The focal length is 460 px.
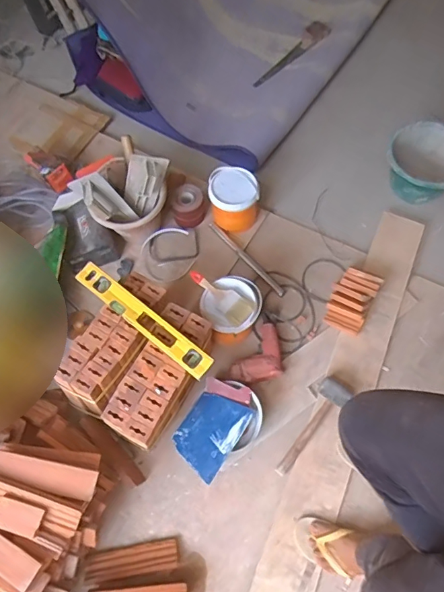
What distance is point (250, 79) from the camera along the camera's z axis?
1.84 m

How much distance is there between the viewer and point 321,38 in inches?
73.97

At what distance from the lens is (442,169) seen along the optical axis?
5.122 ft

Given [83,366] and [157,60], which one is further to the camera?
[157,60]

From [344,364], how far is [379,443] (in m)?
0.72

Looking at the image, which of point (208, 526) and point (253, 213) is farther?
point (253, 213)

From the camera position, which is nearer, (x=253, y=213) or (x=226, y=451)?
(x=226, y=451)

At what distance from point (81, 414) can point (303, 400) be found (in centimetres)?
62.2

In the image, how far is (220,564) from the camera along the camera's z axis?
1150 mm

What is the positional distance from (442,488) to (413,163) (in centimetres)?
129.6

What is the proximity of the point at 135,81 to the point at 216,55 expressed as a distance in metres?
0.38

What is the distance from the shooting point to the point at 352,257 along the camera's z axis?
4.895 feet

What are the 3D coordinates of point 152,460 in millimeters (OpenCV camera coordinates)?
(-192, 453, 1259)

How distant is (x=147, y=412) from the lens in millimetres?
1086

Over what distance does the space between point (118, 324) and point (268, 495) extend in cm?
59.9

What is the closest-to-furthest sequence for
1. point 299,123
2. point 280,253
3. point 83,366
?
point 83,366
point 280,253
point 299,123

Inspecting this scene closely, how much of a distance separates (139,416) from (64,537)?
0.30m

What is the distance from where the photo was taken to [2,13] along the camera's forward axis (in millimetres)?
1869

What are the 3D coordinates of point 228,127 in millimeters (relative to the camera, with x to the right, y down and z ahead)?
(25, -653, 1774)

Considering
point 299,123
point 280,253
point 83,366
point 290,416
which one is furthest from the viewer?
point 299,123

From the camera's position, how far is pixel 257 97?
5.985 feet

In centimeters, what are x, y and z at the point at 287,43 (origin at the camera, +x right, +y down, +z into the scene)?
(28.2, -108.5, 196.5)

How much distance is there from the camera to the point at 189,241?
5.012 feet
